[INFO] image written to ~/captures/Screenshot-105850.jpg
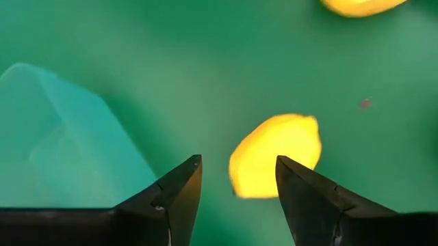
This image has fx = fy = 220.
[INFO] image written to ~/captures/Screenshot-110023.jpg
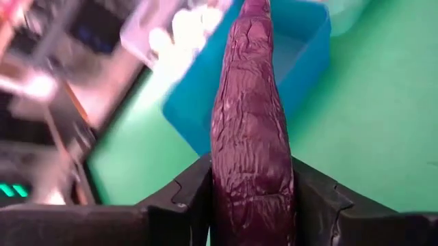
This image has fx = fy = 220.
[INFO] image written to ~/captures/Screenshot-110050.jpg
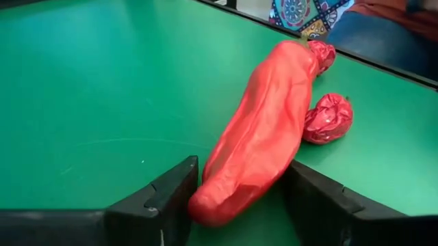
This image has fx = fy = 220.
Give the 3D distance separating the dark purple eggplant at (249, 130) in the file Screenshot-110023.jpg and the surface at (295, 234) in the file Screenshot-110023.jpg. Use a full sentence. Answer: Going straight from the dark purple eggplant at (249, 130) in the file Screenshot-110023.jpg to the surface at (295, 234) in the file Screenshot-110023.jpg covers 37 mm.
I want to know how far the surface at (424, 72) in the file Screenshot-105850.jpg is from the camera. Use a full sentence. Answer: Looking through the camera, the surface at (424, 72) in the file Screenshot-105850.jpg is about 154 mm away.
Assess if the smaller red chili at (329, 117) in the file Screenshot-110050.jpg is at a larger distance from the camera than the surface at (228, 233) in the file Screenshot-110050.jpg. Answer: Yes.
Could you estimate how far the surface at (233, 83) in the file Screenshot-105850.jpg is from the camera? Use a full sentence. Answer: From where the picture was taken, the surface at (233, 83) in the file Screenshot-105850.jpg is about 185 mm away.
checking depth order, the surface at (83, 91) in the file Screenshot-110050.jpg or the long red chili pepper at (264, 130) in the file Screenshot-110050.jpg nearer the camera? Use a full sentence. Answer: Between the surface at (83, 91) in the file Screenshot-110050.jpg and the long red chili pepper at (264, 130) in the file Screenshot-110050.jpg, the one that comes first in depth is the long red chili pepper at (264, 130) in the file Screenshot-110050.jpg.
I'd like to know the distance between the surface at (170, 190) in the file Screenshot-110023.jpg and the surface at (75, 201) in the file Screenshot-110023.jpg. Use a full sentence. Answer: In the real scene, the surface at (170, 190) in the file Screenshot-110023.jpg and the surface at (75, 201) in the file Screenshot-110023.jpg are separated by 464 mm, point to point.
